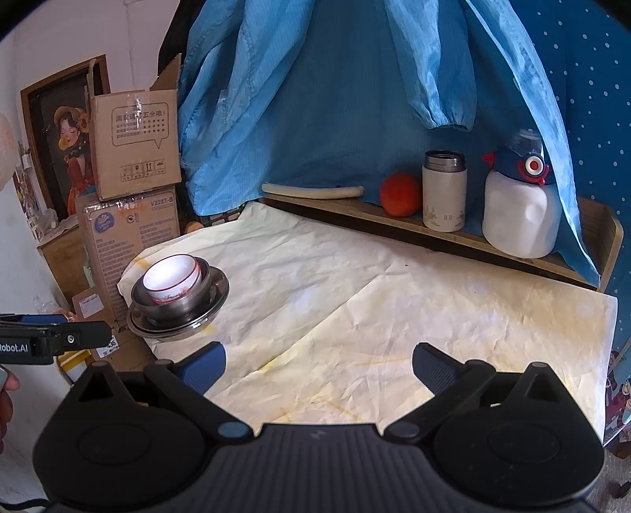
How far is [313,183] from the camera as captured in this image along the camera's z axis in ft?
1.965

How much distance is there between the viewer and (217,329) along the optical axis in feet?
1.212

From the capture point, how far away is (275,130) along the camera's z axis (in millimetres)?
543

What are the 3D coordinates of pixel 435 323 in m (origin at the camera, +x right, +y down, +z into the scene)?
(0.140, 0.059, 0.331)

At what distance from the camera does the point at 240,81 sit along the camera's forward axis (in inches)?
14.91

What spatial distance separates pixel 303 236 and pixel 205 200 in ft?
0.785

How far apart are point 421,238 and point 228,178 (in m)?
0.416

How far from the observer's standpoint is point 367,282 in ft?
1.375

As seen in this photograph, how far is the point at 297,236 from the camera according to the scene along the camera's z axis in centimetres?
56.8

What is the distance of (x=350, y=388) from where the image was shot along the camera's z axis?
0.271 metres

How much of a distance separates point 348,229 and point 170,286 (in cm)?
33.1

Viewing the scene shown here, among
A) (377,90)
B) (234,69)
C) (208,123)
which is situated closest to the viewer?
(234,69)

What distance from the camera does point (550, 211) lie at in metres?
0.256

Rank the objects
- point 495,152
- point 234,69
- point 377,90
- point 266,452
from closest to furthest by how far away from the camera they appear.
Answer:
point 266,452
point 495,152
point 234,69
point 377,90

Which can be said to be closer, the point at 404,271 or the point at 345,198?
the point at 404,271

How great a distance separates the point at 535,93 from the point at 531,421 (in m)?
0.367

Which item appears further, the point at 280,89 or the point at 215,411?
the point at 280,89

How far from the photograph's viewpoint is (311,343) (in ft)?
1.078

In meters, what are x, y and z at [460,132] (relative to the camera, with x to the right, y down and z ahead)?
(0.200, -0.202, 0.347)

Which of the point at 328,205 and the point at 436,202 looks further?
the point at 328,205

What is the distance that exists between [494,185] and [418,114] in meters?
0.128

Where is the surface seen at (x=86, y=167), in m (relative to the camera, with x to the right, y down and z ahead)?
(-2.504, -1.150, 2.244)

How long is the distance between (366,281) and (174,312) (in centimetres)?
26.9
